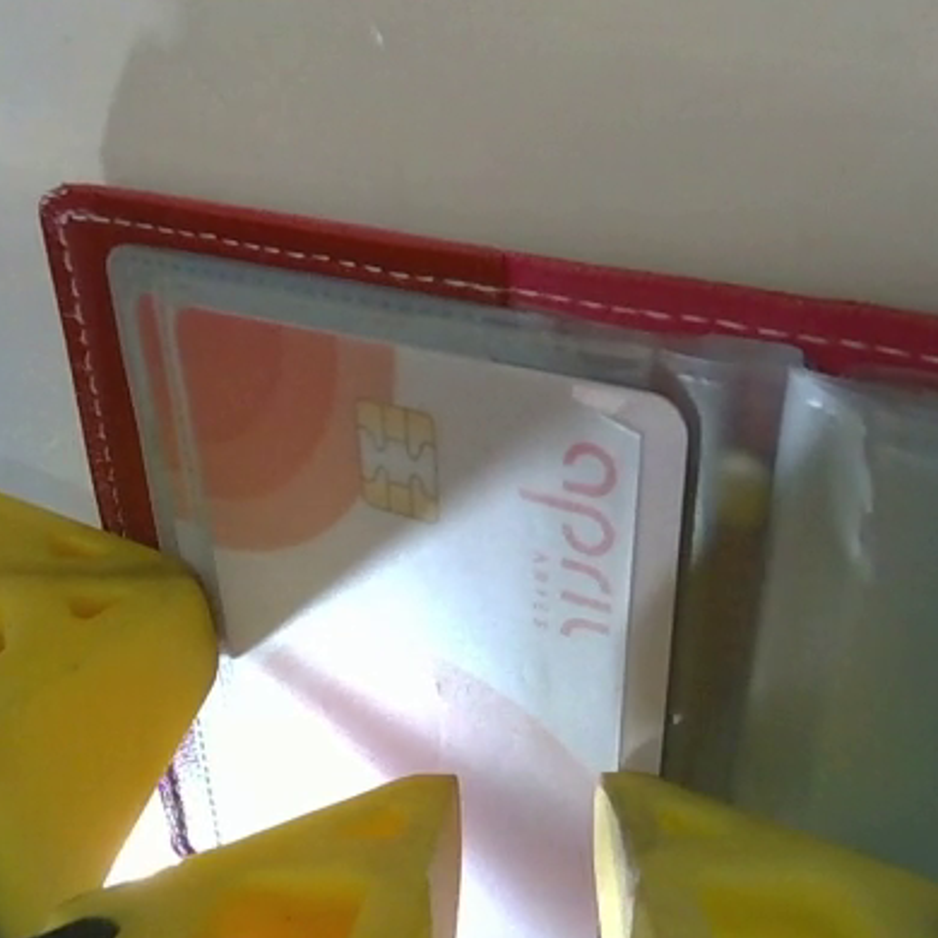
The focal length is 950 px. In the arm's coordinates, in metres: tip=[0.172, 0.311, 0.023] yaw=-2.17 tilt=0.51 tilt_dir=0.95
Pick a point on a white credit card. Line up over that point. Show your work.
White credit card: at (441, 530)
Going straight down, the gripper lands at: (562, 781)
Error right in the picture ≈ -0.014 m
Error up in the picture ≈ 0.026 m
Picture right, in the arm's axes = (cos(yaw), sin(yaw)) = (cos(-2.17), sin(-2.17)) = (-0.564, -0.826)
Picture up, in the arm's axes = (-sin(yaw), cos(yaw)) = (0.826, -0.564)
Move = error right * picture right + error up * picture up = -0.014 * (-0.564, -0.826) + 0.026 * (0.826, -0.564) = (0.029, -0.003) m
New position = tip + move = (0.172, 0.311) + (0.029, -0.003) = (0.201, 0.308) m
Length of the move = sqrt(0.029^2 + (-0.003)^2) = 0.029 m
Already lined up (within 0.02 m)? 0.029 >= 0.02, so no
